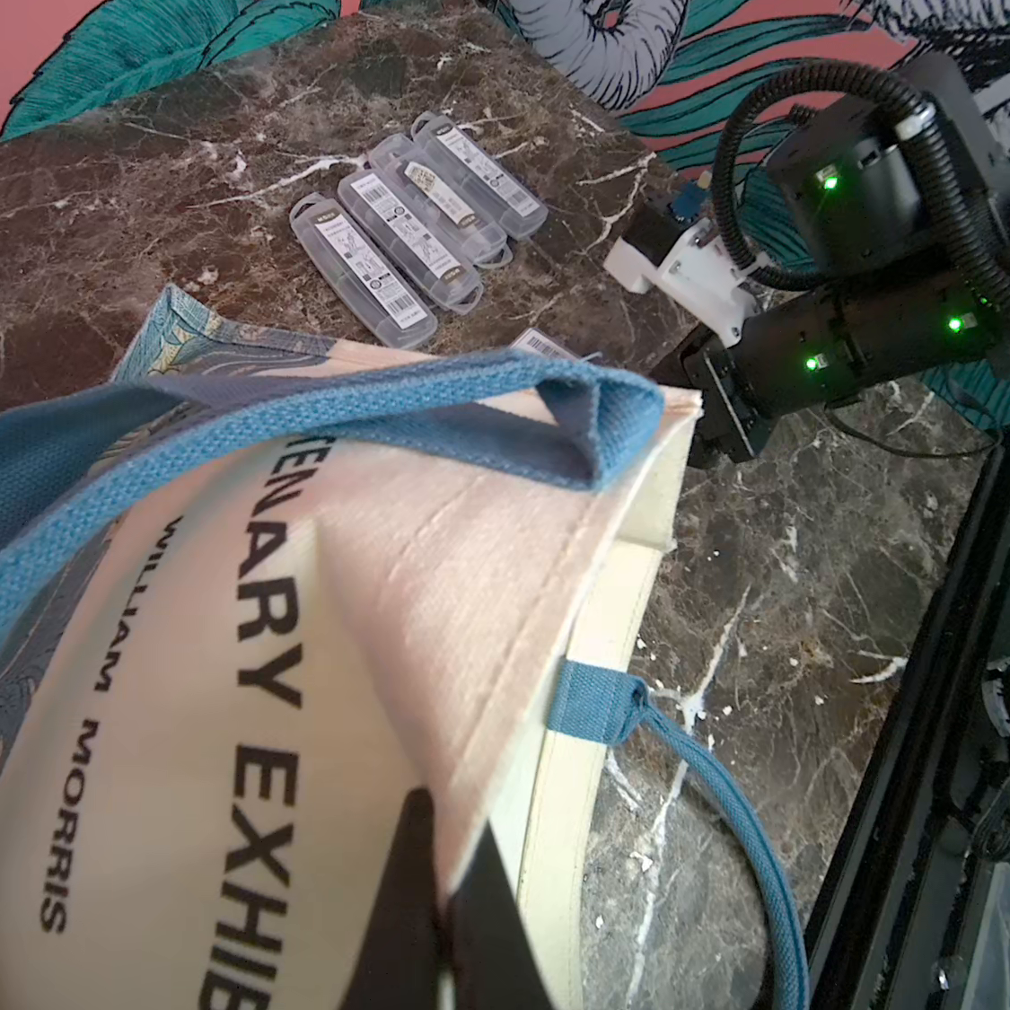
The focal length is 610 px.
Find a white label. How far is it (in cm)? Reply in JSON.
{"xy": [341, 232], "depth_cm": 45.6}
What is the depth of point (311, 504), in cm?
12.3
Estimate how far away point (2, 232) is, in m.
0.407
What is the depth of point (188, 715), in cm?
11.3
